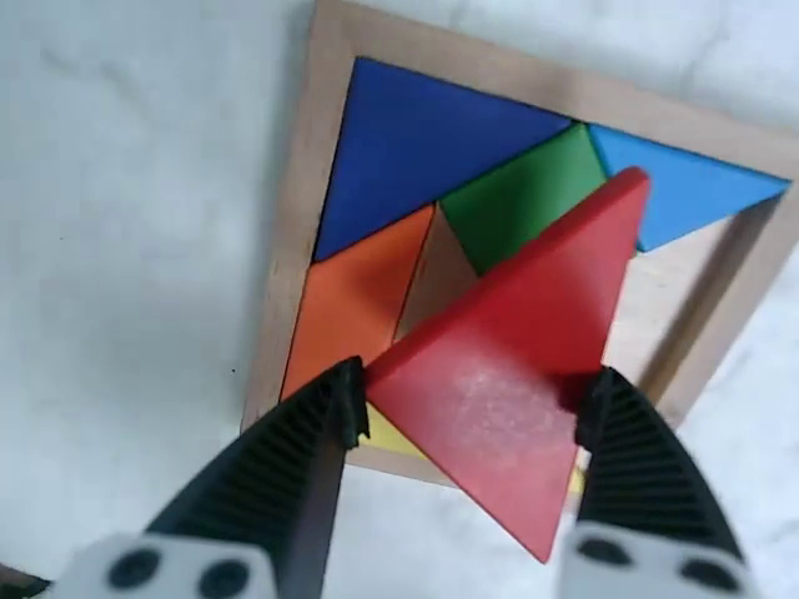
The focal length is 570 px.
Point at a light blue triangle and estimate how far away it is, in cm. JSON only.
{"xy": [687, 187], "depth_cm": 14.6}
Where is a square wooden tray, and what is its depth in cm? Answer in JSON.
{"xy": [290, 267], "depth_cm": 16.0}
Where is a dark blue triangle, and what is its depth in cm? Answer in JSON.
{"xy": [418, 142], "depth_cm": 14.4}
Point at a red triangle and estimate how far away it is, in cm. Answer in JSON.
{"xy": [512, 362], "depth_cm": 13.1}
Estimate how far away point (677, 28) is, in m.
0.138
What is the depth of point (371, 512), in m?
0.207
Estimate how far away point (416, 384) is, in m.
0.131
